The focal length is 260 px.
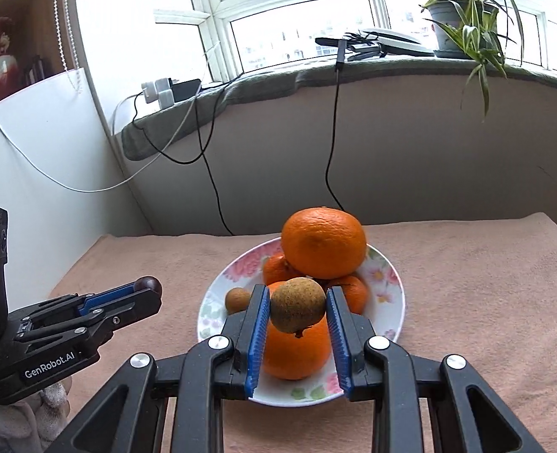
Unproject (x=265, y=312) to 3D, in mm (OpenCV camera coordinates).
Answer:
(-6, 36, 104)

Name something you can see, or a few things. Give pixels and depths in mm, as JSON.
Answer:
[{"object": "brown rough-skinned fruit", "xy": [298, 305], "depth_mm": 114}, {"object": "small brown longan", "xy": [237, 300], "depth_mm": 224}]

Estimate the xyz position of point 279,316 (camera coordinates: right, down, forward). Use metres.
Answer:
(0.000, 0.042, 0.116)

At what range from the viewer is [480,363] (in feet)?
0.444

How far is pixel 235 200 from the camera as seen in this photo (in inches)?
19.79

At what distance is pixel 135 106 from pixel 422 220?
0.693 meters

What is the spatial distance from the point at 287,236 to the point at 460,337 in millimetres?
171

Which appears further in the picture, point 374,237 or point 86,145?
point 86,145

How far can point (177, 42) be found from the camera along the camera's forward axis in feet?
2.537

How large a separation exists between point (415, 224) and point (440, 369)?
259 mm

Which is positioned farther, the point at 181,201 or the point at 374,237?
the point at 181,201

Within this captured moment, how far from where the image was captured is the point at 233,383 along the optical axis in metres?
0.064

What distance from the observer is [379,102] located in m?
0.338

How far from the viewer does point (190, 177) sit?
50.2 cm

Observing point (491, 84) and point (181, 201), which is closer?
point (491, 84)

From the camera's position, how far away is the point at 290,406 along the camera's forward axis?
0.138 meters

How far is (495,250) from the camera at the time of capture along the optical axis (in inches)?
8.39

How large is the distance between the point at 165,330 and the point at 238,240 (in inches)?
6.26
